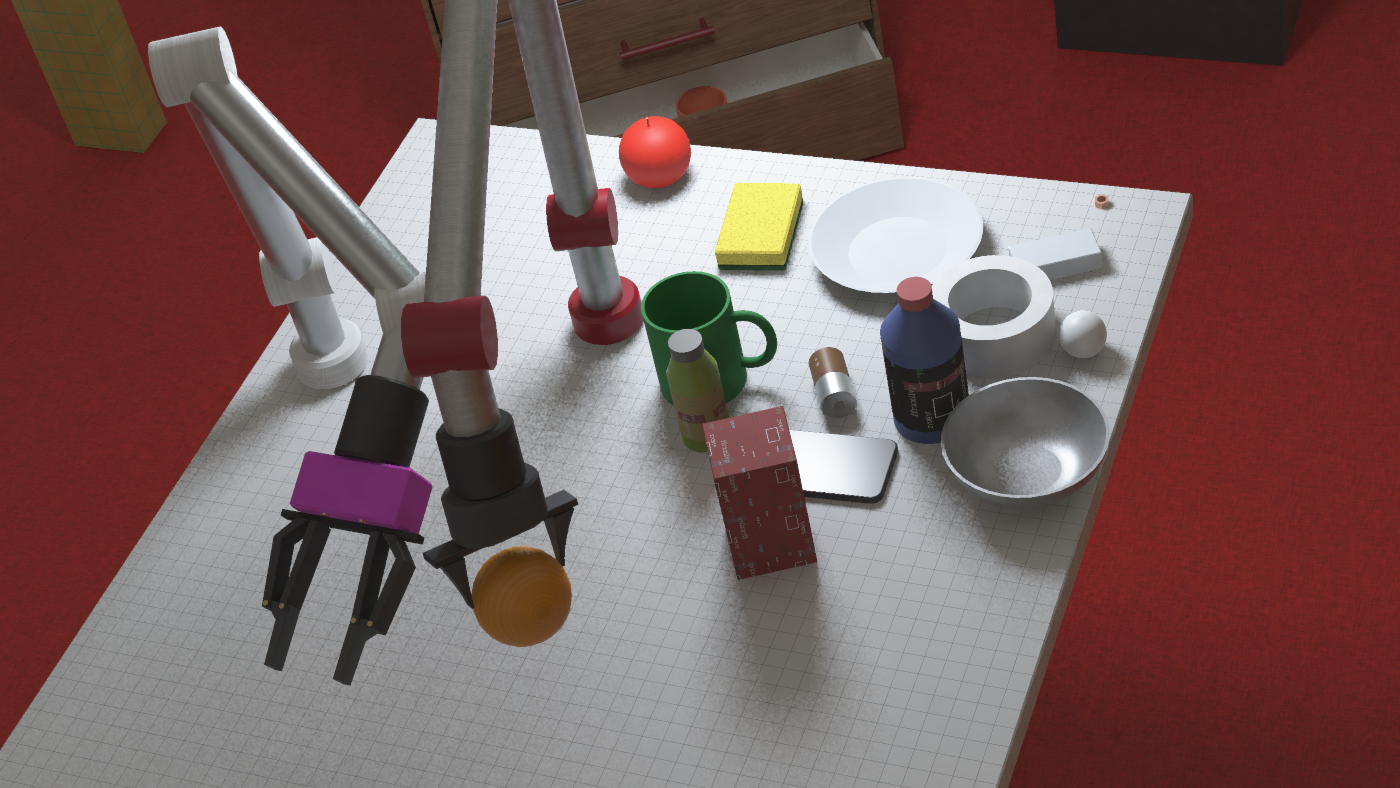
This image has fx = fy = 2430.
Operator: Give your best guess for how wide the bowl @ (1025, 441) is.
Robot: ~0.14 m
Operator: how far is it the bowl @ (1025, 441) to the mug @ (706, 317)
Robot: ~0.33 m
